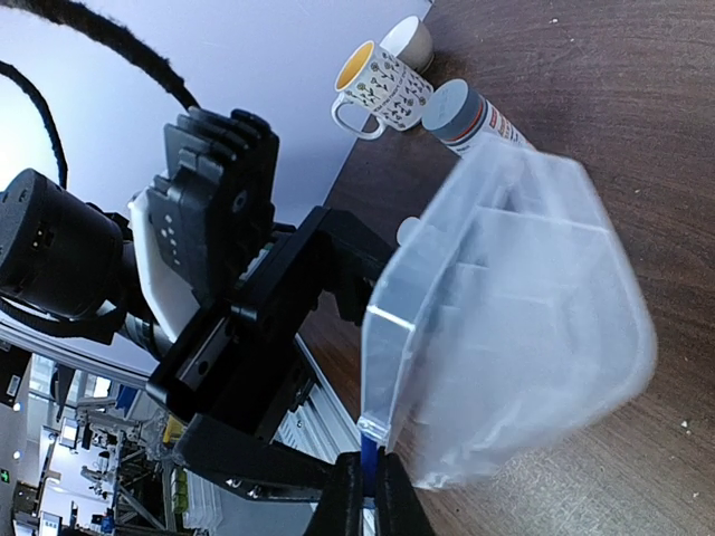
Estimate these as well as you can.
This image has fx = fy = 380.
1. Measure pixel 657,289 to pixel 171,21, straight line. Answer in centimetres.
76.0cm
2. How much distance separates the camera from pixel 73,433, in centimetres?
291.3cm
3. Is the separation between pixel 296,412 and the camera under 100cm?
yes
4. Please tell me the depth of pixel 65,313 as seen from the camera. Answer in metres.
0.137m
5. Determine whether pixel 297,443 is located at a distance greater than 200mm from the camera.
yes
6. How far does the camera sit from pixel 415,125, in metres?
0.512m
